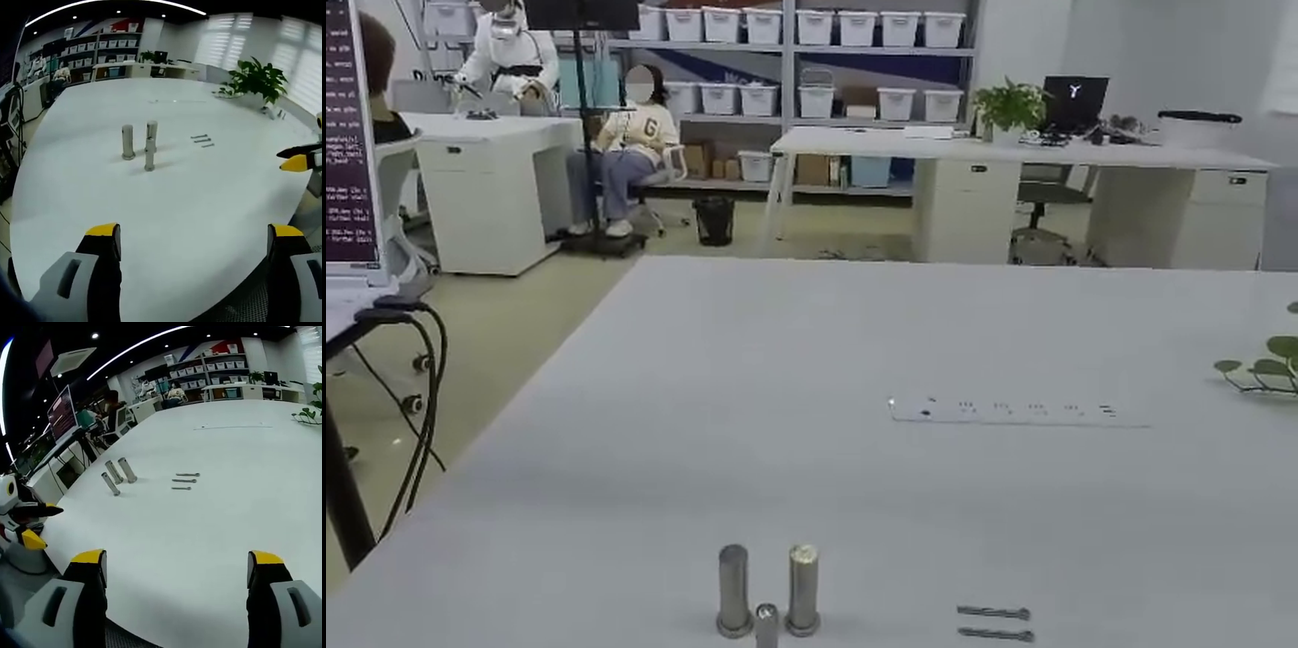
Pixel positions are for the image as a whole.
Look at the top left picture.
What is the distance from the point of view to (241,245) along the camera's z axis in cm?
15.5

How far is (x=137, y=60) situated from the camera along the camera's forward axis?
13.395 ft

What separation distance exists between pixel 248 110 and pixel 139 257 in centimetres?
88.0

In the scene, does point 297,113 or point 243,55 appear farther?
point 243,55

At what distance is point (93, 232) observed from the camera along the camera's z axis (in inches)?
3.41

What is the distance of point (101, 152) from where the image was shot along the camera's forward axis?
283mm

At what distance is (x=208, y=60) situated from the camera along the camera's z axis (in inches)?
114.07

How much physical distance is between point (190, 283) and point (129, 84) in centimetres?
89.1

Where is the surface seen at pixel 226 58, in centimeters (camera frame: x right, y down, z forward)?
(133.8, -240.6, 237.7)

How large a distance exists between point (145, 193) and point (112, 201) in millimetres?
54

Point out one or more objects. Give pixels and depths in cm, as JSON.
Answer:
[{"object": "white workbench", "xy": [189, 201], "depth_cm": 21.3}, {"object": "green leafy plant", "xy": [255, 79], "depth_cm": 62.2}]

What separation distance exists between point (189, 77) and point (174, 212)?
11.005 ft

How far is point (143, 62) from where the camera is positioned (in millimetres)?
2772

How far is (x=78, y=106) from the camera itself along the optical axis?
18.48 inches

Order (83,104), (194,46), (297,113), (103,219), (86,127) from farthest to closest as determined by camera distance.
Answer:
(194,46)
(297,113)
(83,104)
(86,127)
(103,219)

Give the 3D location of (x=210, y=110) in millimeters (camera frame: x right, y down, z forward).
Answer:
(196, -209, 537)

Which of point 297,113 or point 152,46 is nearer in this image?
point 297,113

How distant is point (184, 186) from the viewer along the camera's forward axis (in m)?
0.237
